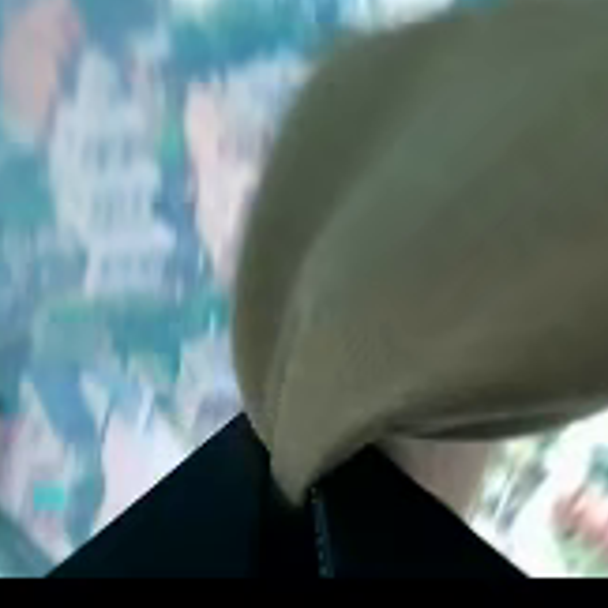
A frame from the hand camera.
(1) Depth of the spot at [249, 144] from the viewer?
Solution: around 584mm
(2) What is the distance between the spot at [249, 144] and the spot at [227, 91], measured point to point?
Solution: around 48mm
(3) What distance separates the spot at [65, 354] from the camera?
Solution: around 743mm
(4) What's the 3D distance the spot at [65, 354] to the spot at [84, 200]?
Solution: around 136mm
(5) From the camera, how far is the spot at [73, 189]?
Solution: around 726mm
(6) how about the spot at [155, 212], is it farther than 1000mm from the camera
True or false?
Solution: false
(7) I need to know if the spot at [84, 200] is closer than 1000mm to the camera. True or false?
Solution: true
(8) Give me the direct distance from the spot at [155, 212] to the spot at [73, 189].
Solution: around 117mm
